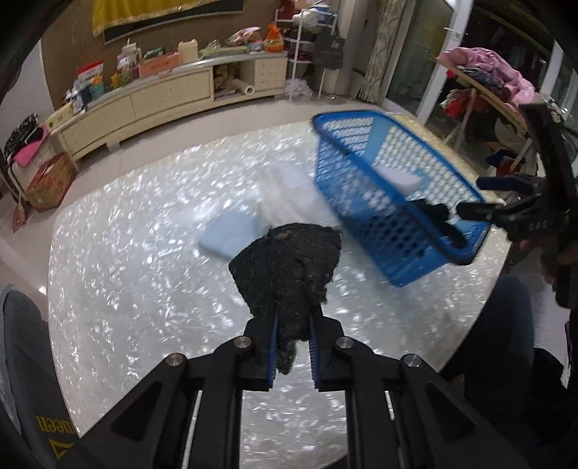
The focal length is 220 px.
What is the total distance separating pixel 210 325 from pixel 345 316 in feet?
0.55

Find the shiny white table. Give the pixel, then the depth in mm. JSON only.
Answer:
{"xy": [144, 260], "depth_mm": 267}

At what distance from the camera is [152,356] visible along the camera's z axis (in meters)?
0.20

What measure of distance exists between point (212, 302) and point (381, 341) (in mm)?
219

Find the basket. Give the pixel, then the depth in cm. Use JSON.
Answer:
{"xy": [365, 201], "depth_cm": 25.4}

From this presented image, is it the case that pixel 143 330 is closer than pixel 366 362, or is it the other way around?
pixel 366 362

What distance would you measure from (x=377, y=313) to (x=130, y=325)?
0.33 metres

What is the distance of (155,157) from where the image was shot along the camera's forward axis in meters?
1.02

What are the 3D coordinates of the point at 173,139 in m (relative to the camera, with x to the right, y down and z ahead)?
(-0.729, -0.630, 1.118)

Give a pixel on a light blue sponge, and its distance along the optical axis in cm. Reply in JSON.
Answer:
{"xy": [231, 235], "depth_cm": 29.9}

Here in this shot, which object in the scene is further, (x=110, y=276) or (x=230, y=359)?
(x=110, y=276)

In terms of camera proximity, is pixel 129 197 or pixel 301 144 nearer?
pixel 129 197

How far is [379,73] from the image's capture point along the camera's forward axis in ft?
4.93

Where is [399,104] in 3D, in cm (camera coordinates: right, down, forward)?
(106.9, -135.8, 169.6)

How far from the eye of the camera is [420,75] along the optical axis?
1348mm

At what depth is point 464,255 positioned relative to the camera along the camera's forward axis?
0.17 m

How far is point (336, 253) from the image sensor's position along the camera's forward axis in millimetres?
132

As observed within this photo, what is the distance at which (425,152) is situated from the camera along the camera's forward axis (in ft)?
0.95

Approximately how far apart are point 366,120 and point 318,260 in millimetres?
306

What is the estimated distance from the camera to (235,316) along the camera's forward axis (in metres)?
0.25
